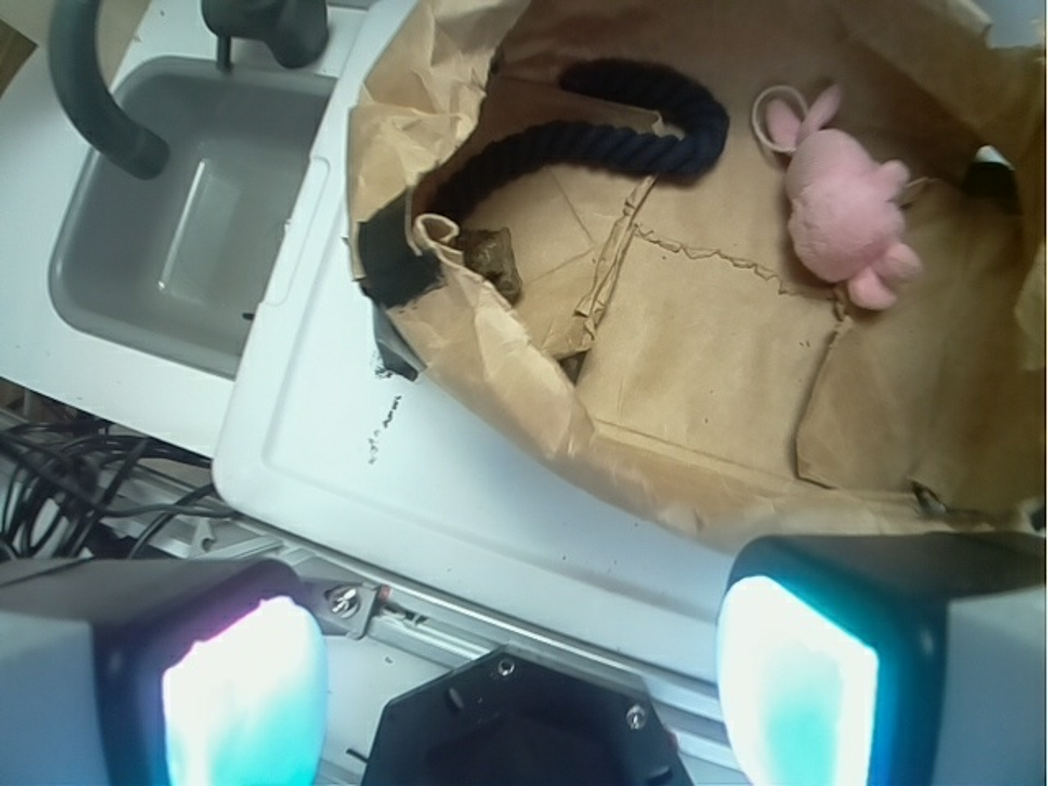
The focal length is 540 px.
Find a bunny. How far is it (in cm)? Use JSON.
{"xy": [842, 215], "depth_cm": 21.0}
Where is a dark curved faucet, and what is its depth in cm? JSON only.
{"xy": [89, 100], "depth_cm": 20.1}
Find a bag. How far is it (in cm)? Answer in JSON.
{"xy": [477, 354], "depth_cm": 13.9}
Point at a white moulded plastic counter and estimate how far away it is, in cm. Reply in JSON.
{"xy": [326, 442], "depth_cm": 27.3}
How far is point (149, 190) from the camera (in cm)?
33.7
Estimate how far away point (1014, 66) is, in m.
0.173
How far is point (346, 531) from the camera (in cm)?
26.7
